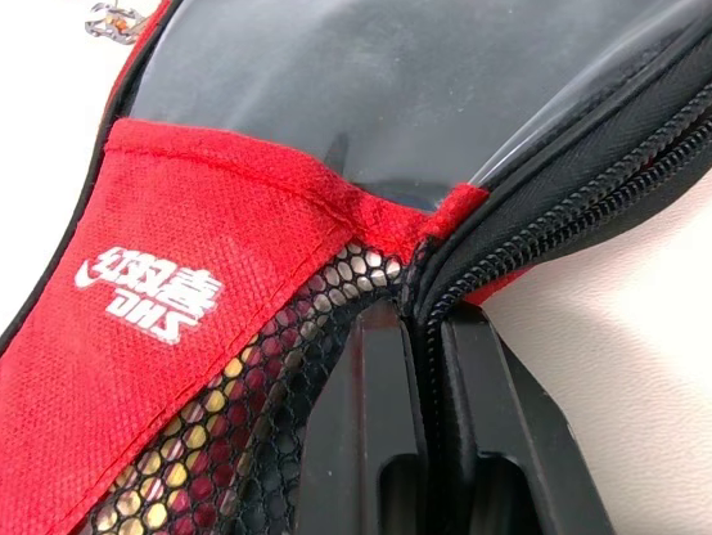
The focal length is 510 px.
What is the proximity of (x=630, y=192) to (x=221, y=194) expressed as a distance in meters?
0.079

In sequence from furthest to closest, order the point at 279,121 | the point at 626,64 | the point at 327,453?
the point at 279,121
the point at 626,64
the point at 327,453

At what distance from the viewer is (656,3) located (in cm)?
9.7

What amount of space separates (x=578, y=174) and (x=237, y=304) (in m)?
0.064

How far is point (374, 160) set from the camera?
0.110 meters

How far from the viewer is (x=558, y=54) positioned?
104mm

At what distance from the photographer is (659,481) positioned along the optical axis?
87 millimetres

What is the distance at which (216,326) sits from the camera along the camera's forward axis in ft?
0.318

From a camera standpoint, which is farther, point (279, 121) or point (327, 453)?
point (279, 121)

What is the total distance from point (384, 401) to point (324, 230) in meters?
0.044

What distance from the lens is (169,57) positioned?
6.26 inches

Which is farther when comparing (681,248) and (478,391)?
(681,248)

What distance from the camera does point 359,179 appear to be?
0.356 feet

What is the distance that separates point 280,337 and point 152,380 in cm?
2.6

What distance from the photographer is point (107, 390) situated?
0.099 m

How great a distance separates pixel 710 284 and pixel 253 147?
0.098 meters

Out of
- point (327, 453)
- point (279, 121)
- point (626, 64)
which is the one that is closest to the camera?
point (327, 453)

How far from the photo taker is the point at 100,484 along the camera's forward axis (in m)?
0.092

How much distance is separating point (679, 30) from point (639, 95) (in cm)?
1.6

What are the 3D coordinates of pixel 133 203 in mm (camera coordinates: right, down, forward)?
(-53, -15, 121)

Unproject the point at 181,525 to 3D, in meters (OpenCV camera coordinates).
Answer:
(-0.030, 0.044, 0.087)

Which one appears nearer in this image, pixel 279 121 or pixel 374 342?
pixel 374 342

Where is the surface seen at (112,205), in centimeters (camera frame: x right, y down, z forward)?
(-6.0, -1.5, 12.5)
